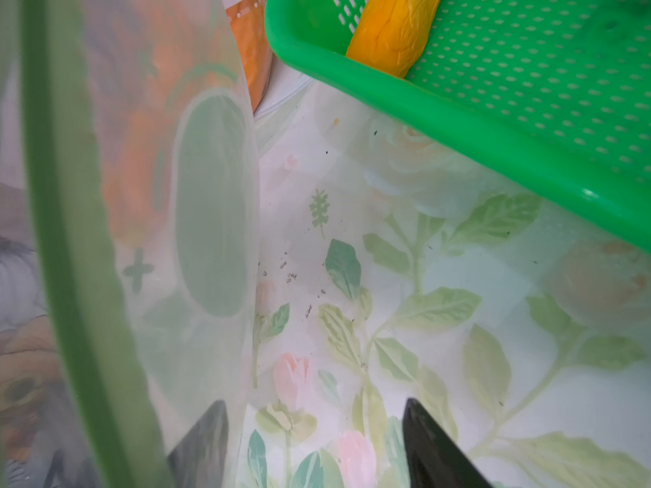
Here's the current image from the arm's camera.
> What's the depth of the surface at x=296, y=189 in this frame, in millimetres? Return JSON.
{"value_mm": 272}
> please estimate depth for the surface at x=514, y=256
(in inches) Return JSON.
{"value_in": 7.0}
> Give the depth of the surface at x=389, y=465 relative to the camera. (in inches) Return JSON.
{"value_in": 7.3}
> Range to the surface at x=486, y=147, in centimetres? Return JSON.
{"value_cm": 10.5}
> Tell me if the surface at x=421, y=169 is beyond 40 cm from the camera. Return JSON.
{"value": false}
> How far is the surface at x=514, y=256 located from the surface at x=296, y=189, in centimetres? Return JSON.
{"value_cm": 18.5}
